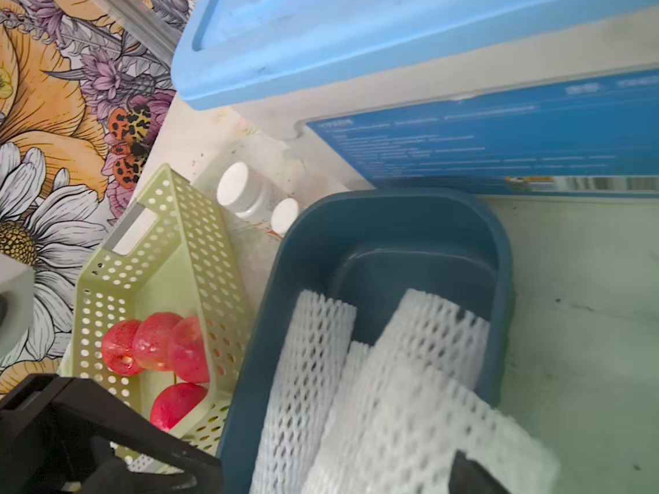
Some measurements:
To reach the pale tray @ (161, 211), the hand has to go left.
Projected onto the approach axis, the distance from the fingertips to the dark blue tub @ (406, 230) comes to twenty-one centimetres.
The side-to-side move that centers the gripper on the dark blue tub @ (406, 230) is eight centimetres right.
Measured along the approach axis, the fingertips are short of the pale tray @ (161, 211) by thirty-nine centimetres.
